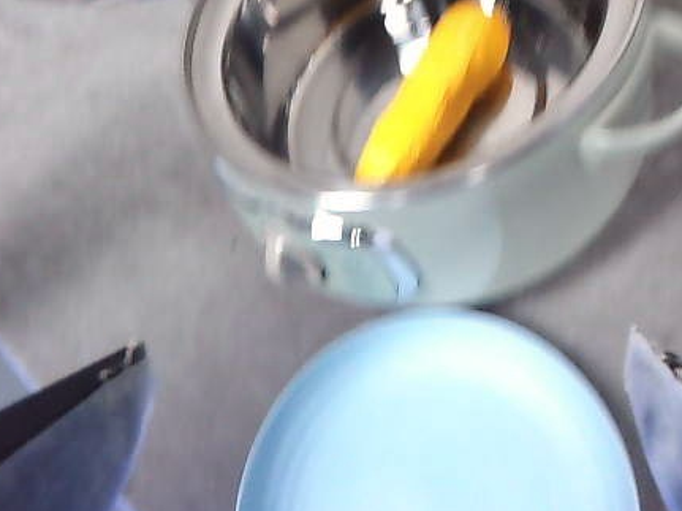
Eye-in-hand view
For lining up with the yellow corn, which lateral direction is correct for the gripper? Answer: Right.
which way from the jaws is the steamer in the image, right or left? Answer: Right.
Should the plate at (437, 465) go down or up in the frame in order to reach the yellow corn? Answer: Up.
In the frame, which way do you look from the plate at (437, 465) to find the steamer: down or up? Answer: Up.
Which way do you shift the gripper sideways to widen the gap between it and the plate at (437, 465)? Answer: Left.
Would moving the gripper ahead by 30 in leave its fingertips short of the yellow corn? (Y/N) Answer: N.
